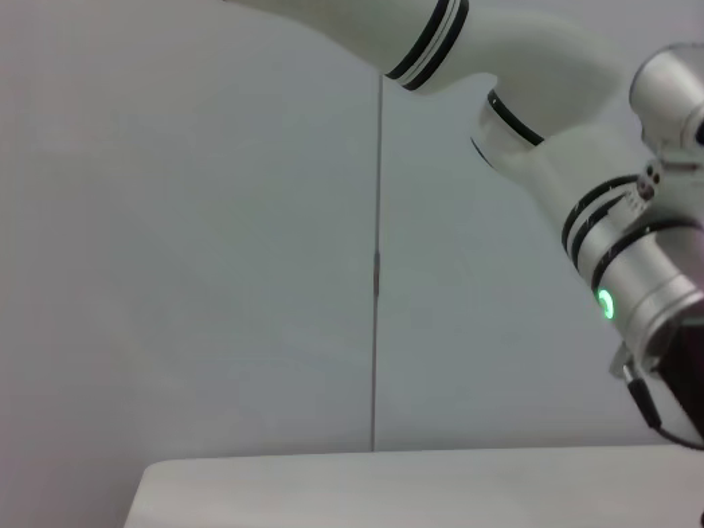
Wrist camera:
Question: In this picture, how far from the camera is pixel <456, 266>?
A) 30.3 inches
B) 17.1 inches
Answer: A) 30.3 inches

Question: depth of pixel <206, 40>
A) 18.2 inches
B) 27.7 inches
C) 42.1 inches
Answer: B) 27.7 inches

Question: Depth of pixel <629, 398> from the viewer?
A) 8.8 inches
B) 32.5 inches
C) 21.0 inches
D) 13.5 inches
Answer: B) 32.5 inches

Question: Please determine how far apart pixel <677, 450> and pixel <305, 341> are.
A) 15.7 inches
B) 9.1 inches
Answer: A) 15.7 inches

Question: Find the distance between pixel <305, 341> and the camera.
A) 15.9 inches
B) 103.7 inches
C) 29.8 inches
D) 55.6 inches
Answer: C) 29.8 inches

Question: Guess how far pixel <517, 336> is from the lens.
A) 15.8 inches
B) 31.2 inches
Answer: B) 31.2 inches

Question: Depth to pixel <82, 366>, please.
A) 60.4 inches
B) 28.5 inches
Answer: B) 28.5 inches

